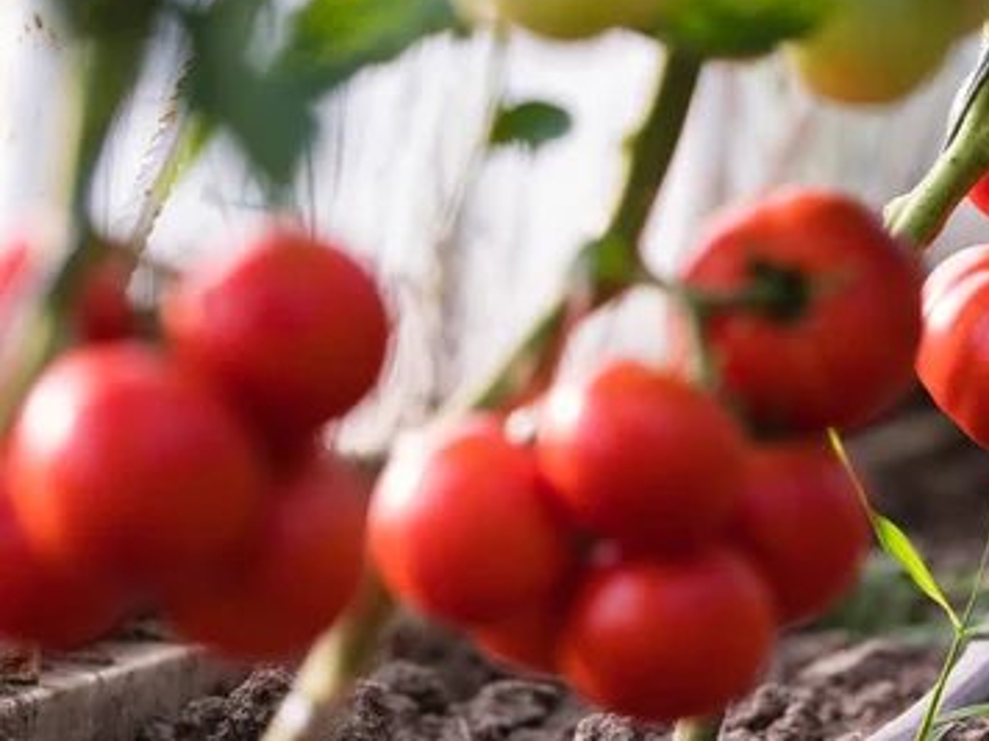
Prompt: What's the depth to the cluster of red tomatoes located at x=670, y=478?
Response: ~871 mm

